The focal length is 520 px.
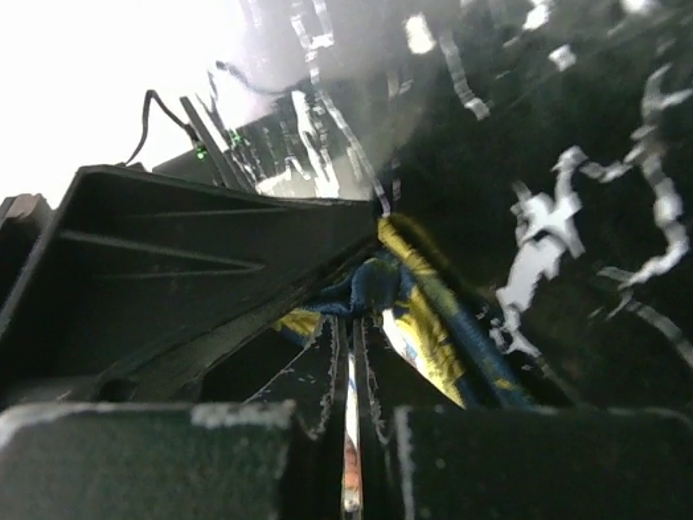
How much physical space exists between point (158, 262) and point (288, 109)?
0.081 metres

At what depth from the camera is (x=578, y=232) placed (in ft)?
0.231

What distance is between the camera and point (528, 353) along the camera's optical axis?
0.341ft

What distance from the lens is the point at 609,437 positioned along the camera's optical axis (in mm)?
32

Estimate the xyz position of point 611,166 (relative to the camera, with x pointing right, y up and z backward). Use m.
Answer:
(0.031, 0.011, -0.059)

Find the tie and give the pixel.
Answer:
(426,307)

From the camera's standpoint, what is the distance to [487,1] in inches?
2.52

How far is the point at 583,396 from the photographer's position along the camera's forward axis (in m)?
0.092

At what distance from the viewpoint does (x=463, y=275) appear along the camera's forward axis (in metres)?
0.115

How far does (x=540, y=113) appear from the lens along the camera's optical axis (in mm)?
65

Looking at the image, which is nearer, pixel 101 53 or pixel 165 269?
pixel 165 269

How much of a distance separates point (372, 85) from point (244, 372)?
9.4 cm

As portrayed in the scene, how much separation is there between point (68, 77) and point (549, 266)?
0.768 m

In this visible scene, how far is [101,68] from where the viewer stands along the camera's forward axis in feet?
2.297

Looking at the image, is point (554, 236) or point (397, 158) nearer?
point (554, 236)

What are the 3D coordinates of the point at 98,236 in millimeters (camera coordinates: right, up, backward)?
(-61, 6, -128)

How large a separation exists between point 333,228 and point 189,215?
0.134ft

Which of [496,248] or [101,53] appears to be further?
[101,53]
